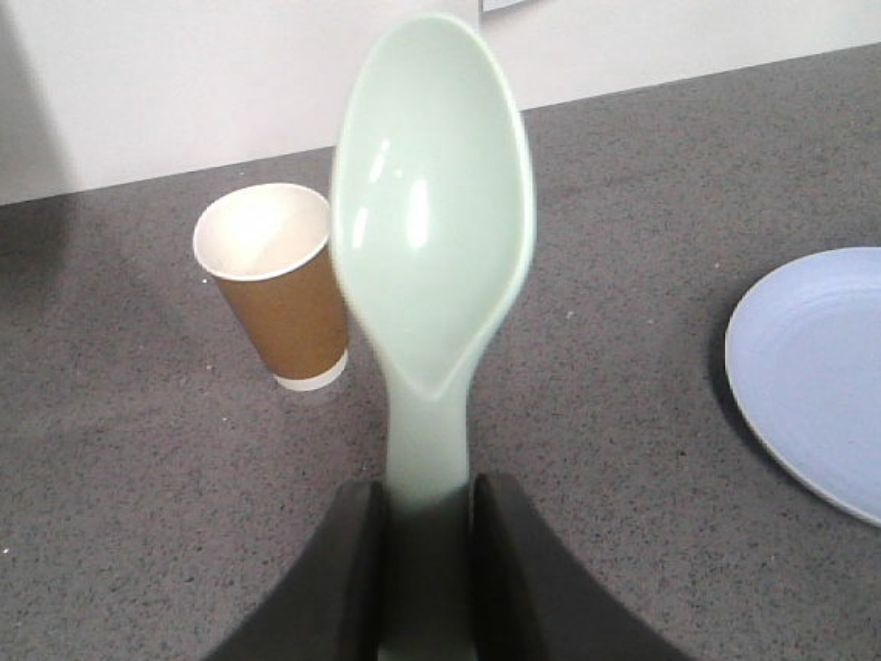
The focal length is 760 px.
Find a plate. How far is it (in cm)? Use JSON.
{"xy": [830, 338], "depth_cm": 51.0}
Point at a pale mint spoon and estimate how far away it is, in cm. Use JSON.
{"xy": [432, 181], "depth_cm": 15.9}
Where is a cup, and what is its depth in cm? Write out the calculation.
Location: (261, 238)
Opposite edges: (254, 185), (286, 387)
Size in the image = sqrt((286 - 254)^2 + (387 - 185)^2) = 205 px
True size ≈ 14.1 cm
Distance = focal length * true size / size in the image = 760 * 14.1 / 205 = 52.3 cm
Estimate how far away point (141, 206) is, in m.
0.705
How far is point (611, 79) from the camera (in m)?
0.733
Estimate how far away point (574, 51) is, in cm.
70.5
